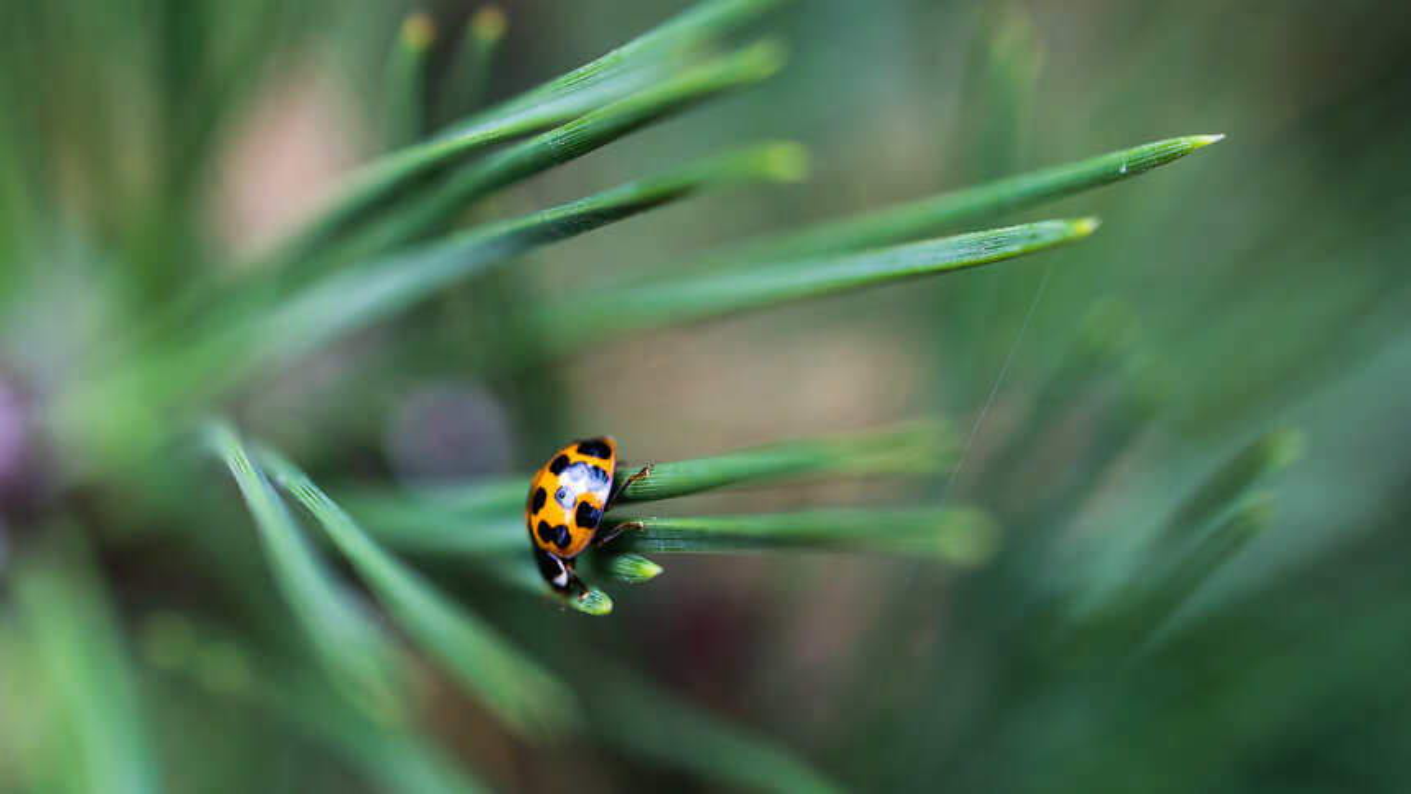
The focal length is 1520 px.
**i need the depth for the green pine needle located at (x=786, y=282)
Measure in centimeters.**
6.4 cm.

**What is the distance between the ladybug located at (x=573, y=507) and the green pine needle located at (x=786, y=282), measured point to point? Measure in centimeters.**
1.3 cm.

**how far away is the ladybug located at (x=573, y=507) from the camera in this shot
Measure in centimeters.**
6.3 cm.

